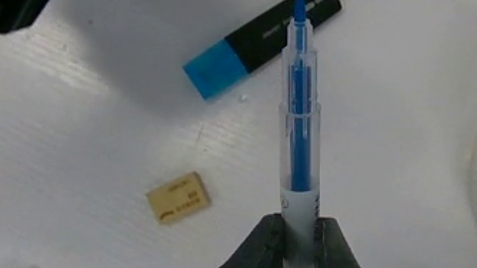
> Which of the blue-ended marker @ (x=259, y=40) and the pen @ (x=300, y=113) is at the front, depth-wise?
the pen
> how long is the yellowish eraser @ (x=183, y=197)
1.4 inches
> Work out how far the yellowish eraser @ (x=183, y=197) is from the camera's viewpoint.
13.4 inches
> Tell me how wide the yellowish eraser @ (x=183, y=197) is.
0.9 inches
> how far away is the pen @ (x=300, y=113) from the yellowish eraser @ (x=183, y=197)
8.8 inches
